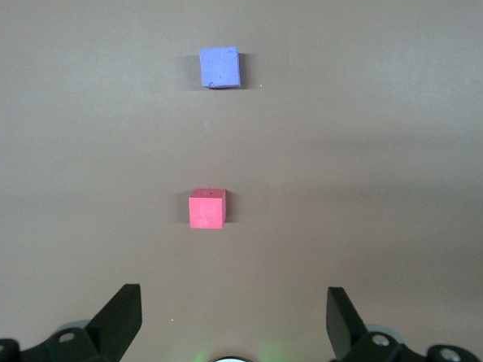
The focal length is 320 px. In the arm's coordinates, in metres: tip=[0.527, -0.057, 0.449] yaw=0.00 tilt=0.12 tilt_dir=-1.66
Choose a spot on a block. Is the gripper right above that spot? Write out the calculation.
Block: pixel (218, 62)
Going straight down, the gripper lands at: (251, 168)
Offset right in the image ≈ -0.049 m
Offset up in the image ≈ 0.185 m
Image right, in the arm's axes = (cos(yaw), sin(yaw)) = (cos(0.00), sin(0.00)) = (1.000, 0.000)
Image up, in the arm's axes = (-sin(yaw), cos(yaw)) = (0.000, 1.000)
Move = offset right × image right + offset up × image up = -0.049 × (1.000, 0.000) + 0.185 × (0.000, 1.000) = (-0.049, 0.185) m
Target = tip + move = (0.527, -0.057) + (-0.049, 0.185) = (0.478, 0.128) m
Length of the move = √((-0.049)² + 0.185²) = 0.191 m
Lined up (within 0.02 m)? 0.191 ≥ 0.02, so no
